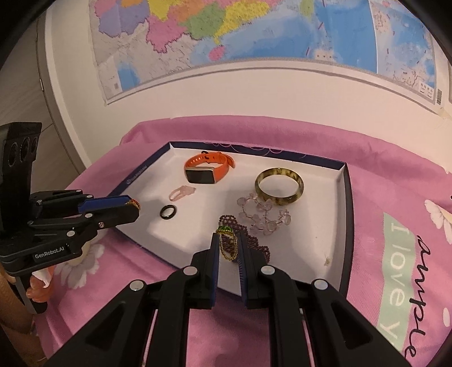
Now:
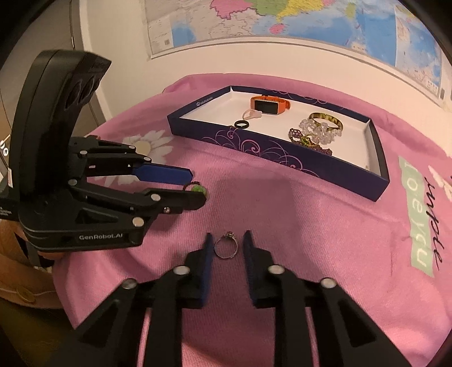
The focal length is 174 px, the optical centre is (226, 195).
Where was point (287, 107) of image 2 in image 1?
[231, 166]
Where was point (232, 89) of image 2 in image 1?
[172, 146]
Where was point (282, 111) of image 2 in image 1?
[222, 175]
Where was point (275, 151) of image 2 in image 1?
hidden
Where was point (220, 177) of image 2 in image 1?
hidden
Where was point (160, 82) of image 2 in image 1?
[119, 129]
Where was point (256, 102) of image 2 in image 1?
[187, 171]
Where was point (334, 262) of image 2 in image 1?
out of view
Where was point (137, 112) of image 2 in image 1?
[90, 179]
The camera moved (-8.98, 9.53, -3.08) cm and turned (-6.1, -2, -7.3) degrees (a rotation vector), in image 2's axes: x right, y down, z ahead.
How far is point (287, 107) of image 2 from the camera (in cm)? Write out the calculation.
Match in image 1: (231, 166)
Lens distortion: too large to triangulate
Depth ~ 27.7 cm
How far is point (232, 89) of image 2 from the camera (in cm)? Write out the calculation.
Match in image 1: (172, 146)
Lens distortion: too large to triangulate
Depth ~ 33.1 cm
